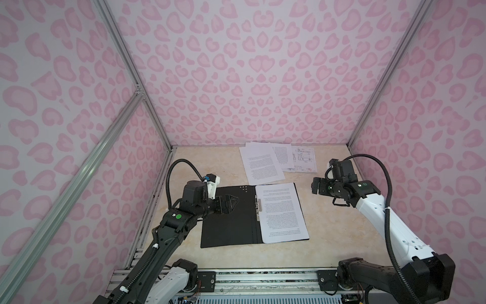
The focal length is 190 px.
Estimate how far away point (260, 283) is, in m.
0.755
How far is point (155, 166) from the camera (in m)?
1.128
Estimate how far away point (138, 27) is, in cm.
77.4
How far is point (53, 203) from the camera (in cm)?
54.5
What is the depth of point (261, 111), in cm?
107.8
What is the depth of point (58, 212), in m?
0.522
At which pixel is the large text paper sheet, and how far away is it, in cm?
(262, 166), 112.1 cm
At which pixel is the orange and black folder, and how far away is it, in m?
(244, 229), 0.884 m
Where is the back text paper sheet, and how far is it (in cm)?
(283, 152), 118.9 cm
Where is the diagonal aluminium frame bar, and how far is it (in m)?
(58, 205), 0.537 m
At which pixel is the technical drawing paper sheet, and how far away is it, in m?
(304, 160), 1.156 m
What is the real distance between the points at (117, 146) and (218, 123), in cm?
52.8
